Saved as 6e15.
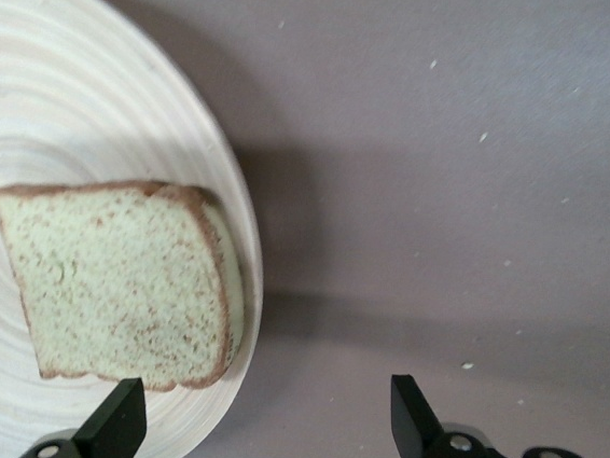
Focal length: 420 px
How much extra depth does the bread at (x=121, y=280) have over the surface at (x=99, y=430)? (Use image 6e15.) 9.8 cm
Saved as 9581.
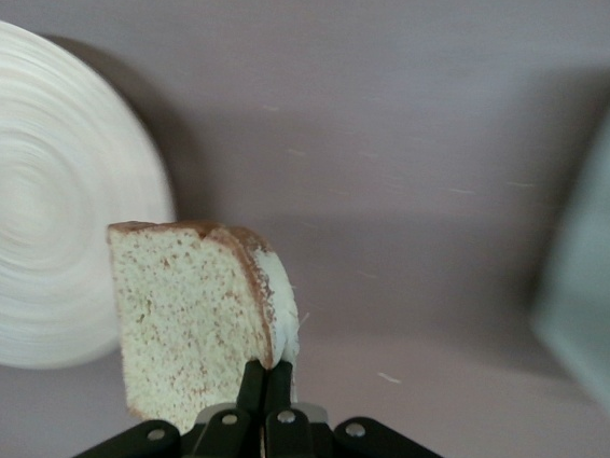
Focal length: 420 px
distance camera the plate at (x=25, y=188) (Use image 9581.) 36.4 cm
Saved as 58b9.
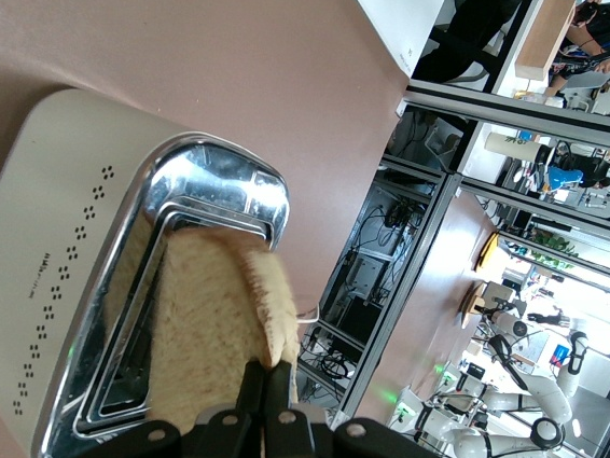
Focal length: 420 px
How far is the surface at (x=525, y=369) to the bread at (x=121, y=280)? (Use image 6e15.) 21.7 cm
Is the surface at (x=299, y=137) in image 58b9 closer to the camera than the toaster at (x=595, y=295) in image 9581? nope
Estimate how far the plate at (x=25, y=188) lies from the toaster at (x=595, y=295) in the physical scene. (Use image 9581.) 46.6 cm
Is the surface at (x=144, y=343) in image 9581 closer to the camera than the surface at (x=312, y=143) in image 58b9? yep
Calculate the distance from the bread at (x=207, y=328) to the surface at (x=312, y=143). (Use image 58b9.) 50.0 cm
